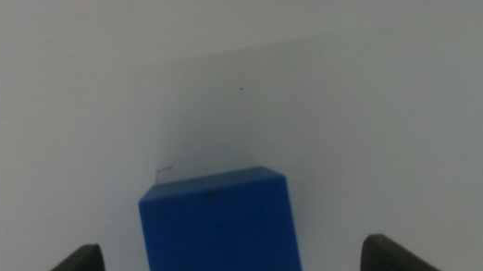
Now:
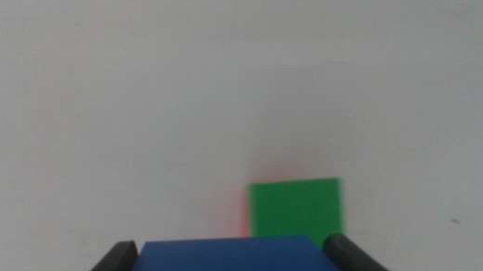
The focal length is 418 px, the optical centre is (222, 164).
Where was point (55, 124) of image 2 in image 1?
out of view
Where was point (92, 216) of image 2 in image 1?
out of view
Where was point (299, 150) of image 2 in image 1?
out of view
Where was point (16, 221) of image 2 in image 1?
out of view
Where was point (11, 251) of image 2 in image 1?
out of view
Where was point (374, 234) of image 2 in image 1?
out of view
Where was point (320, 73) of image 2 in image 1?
out of view
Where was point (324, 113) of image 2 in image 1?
out of view
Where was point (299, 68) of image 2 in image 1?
out of view
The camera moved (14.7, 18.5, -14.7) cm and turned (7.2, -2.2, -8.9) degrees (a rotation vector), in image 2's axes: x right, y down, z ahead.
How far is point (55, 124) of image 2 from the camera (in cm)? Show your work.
In image 1: out of view, so can't triangulate
Depth by eye ≈ 32.4 cm
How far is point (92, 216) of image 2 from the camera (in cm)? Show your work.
In image 1: out of view, so can't triangulate
Depth by eye ≈ 31.9 cm
